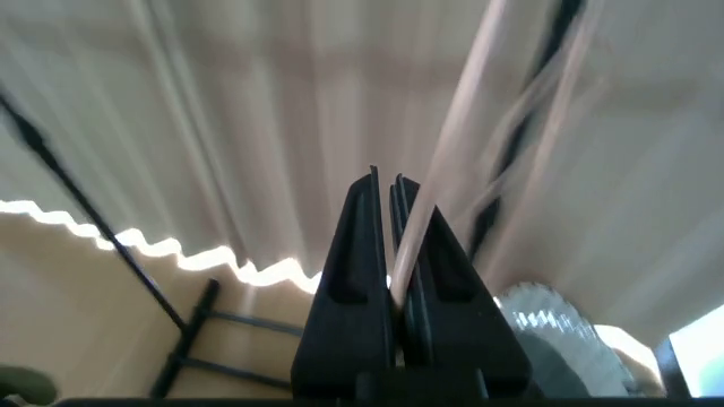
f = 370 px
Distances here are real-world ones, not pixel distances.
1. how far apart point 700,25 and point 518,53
about 28.2cm
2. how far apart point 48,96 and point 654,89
about 125.3cm
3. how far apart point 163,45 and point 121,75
about 13.2cm
